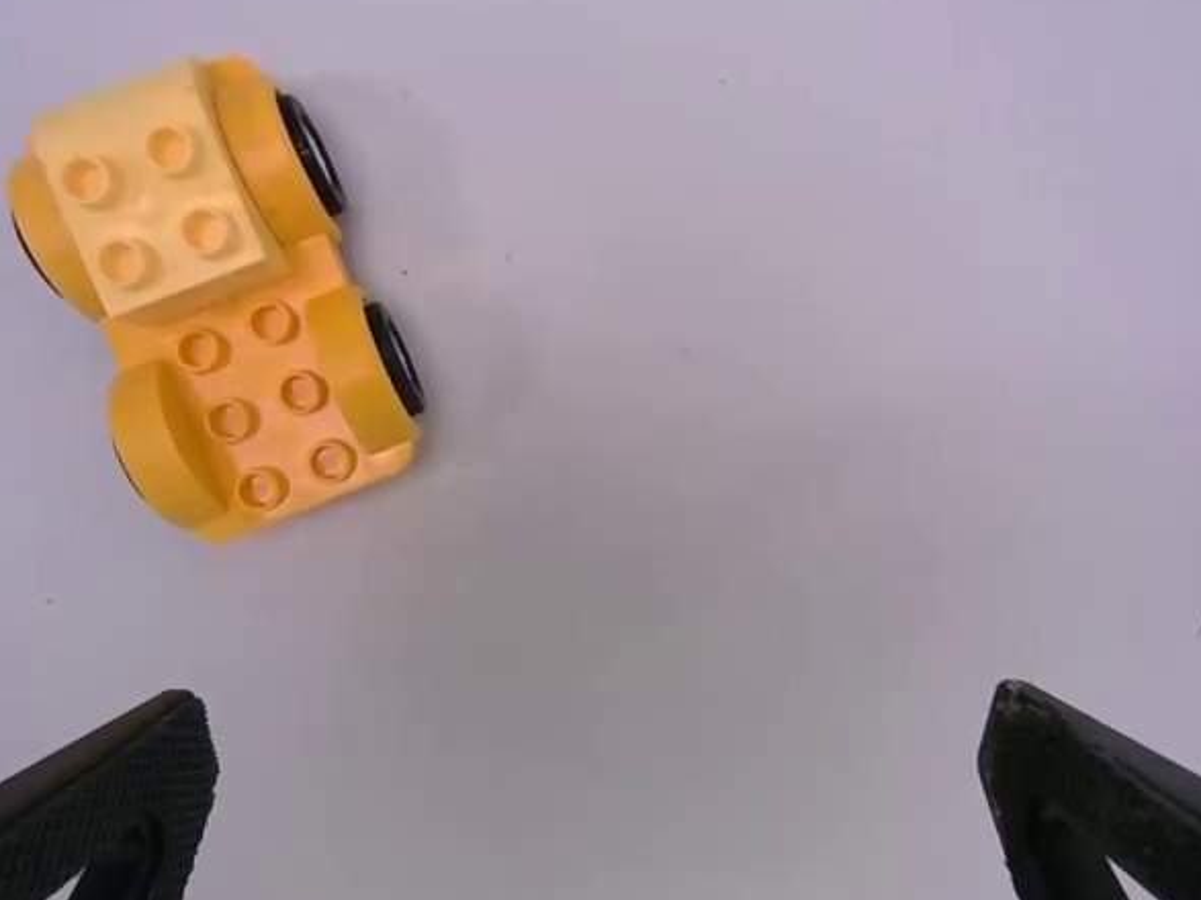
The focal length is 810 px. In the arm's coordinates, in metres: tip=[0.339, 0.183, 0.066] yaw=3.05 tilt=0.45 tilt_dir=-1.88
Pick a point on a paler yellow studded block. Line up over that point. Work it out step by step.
Paler yellow studded block: pixel (174, 199)
Spot straight below the gripper: (553, 575)
Gap right in the image ≈ -0.071 m
Gap up in the image ≈ 0.079 m
Image right, in the arm's axes = (cos(yaw), sin(yaw)) = (cos(3.05), sin(3.05)) = (-0.996, 0.091)
Image up, in the arm's axes = (-sin(yaw), cos(yaw)) = (-0.091, -0.996)
Move = gap right · image right + gap up · image up = -0.071 · (-0.996, 0.091) + 0.079 · (-0.091, -0.996) = (0.064, -0.085) m
New position = tip + move = (0.339, 0.183) + (0.064, -0.085) = (0.403, 0.098) m
Distance to move = √(0.064² + (-0.085)²) = 0.106 m
Lined up to begin with (within 0.02 m)? 0.106 ≥ 0.02, so no
